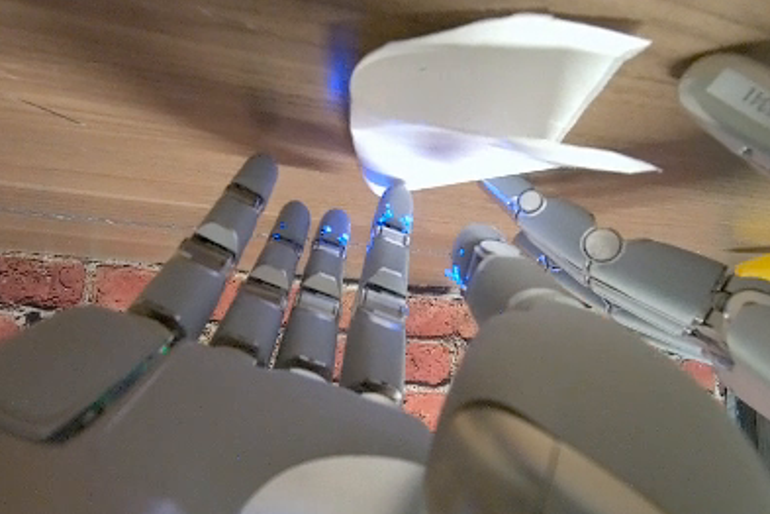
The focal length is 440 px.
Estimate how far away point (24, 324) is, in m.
0.54
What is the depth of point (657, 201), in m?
0.23
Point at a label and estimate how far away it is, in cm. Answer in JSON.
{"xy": [486, 102], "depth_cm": 12.7}
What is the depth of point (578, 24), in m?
0.10
